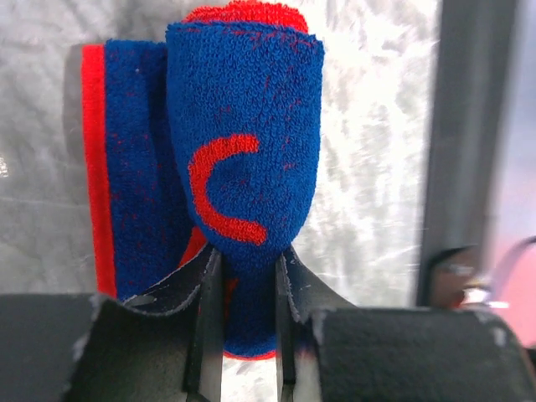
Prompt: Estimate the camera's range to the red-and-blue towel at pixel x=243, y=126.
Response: 10.4 centimeters.

